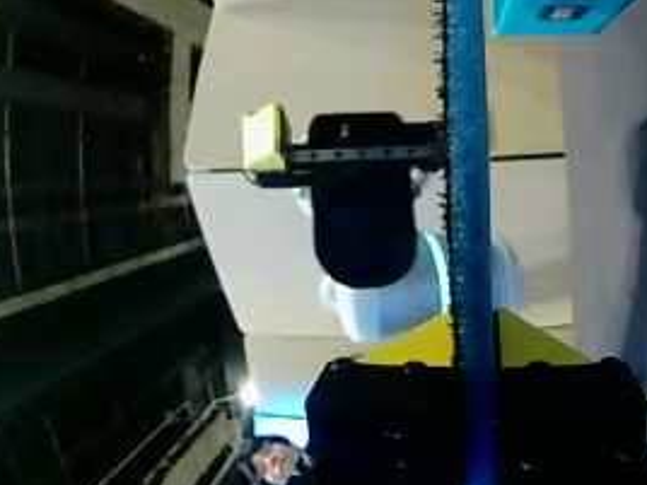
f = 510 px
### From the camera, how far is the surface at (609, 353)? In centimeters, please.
63.8 centimeters or so.

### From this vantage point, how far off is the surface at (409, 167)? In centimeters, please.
31.1 centimeters.

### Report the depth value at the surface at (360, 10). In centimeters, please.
171.0 centimeters from the camera.

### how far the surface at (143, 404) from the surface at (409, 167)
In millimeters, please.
Estimated: 6620 millimeters.

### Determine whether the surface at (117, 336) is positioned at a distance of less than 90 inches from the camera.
no

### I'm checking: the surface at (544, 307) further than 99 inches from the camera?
no

